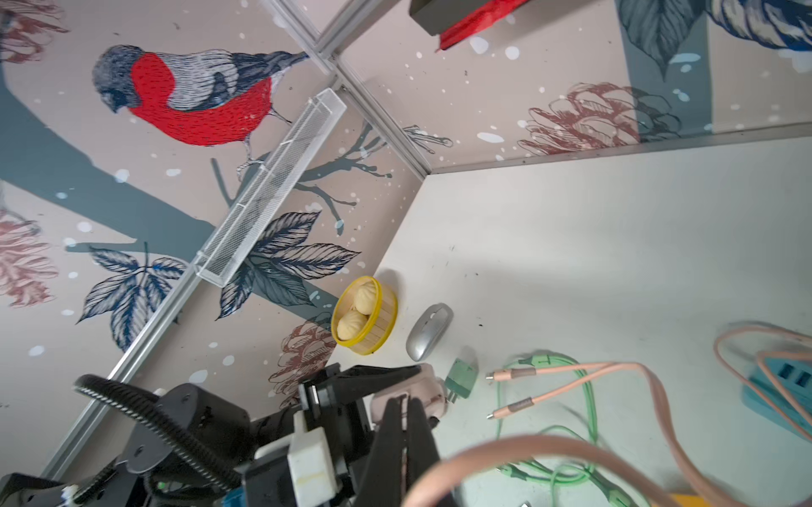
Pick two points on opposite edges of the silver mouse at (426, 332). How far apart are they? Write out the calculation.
Physical size ≈ 11.9 cm
Edges: (410, 357), (446, 304)
Size in pixels = √((446 − 410)² + (357 − 304)²) = 64 px
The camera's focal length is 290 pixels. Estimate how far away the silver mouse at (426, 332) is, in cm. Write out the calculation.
Distance = focal length × physical size ÷ size in pixels = 290 × 11.9 ÷ 64 = 53.9 cm
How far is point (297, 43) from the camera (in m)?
0.67
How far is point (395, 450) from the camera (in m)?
0.07
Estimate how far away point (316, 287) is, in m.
0.77
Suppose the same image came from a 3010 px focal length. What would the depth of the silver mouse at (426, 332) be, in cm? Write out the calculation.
Distance = focal length × physical size ÷ size in pixels = 3010 × 11.9 ÷ 64 = 559.7 cm
